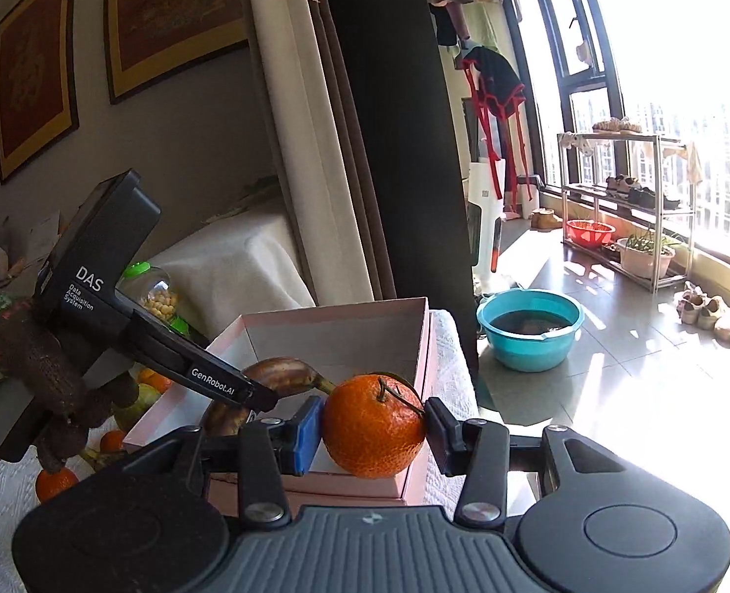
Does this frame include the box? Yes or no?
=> yes
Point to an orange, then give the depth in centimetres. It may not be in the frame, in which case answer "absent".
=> (368, 439), 11.6cm
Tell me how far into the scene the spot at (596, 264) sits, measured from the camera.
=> 183.2cm
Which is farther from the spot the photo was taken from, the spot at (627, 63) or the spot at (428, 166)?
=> the spot at (627, 63)
